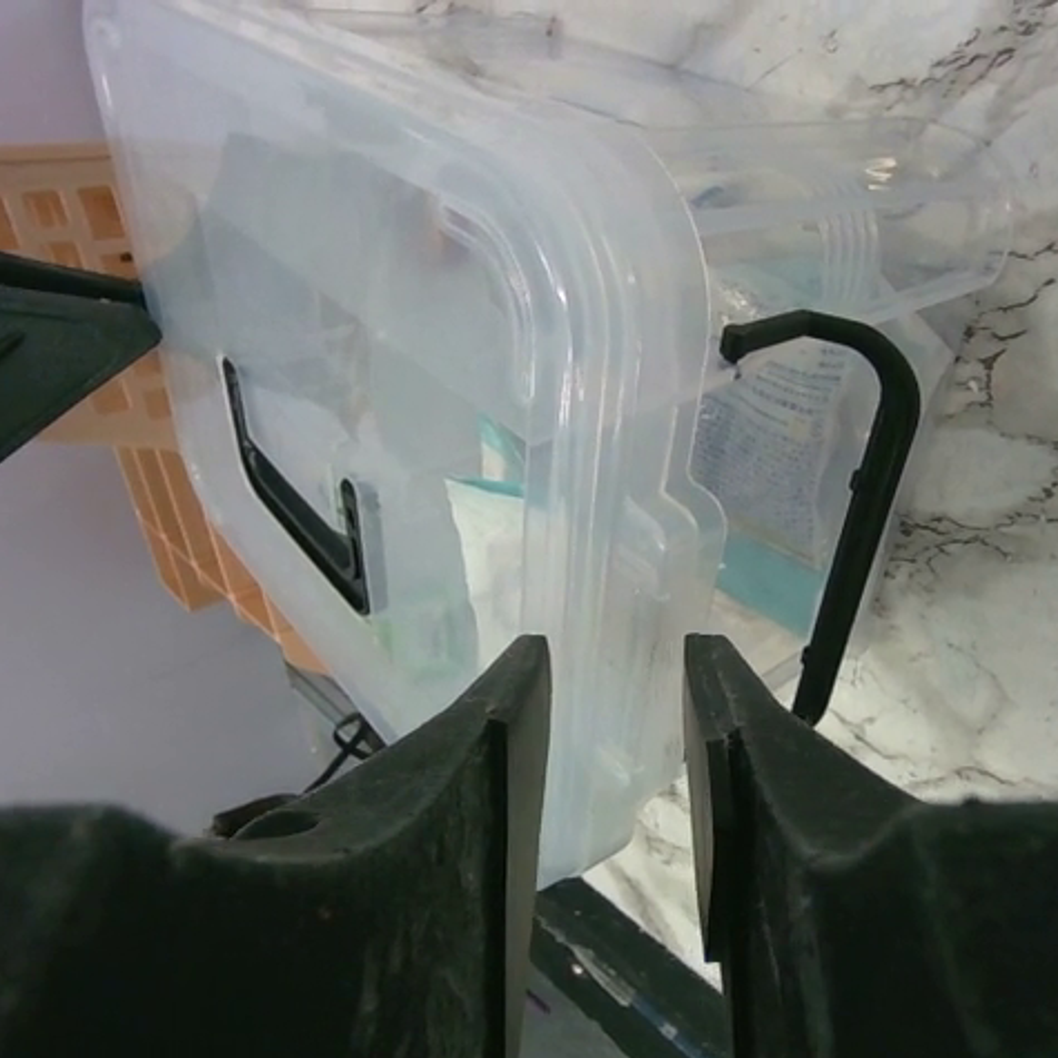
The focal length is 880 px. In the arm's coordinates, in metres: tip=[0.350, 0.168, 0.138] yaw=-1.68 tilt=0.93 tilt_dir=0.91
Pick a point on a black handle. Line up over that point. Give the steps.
Black handle: pixel (900, 395)
Spot straight below the gripper: (625, 643)
Error right in the picture ≈ 0.013 m
Error up in the picture ≈ 0.036 m
Picture right, in the arm's axes = (cos(yaw), sin(yaw)) = (cos(-1.68), sin(-1.68)) = (-0.109, -0.994)
Picture up, in the arm's axes = (-sin(yaw), cos(yaw)) = (0.994, -0.109)
Move = error right × picture right + error up × picture up = 0.013 × (-0.109, -0.994) + 0.036 × (0.994, -0.109) = (0.034, -0.017) m
Goal = tip + move = (0.350, 0.168) + (0.034, -0.017) = (0.384, 0.151) m
Distance to move = √(0.034² + (-0.017)²) = 0.038 m
Lined up before the move (within 0.02 m)? 0.038 ≥ 0.02, so no
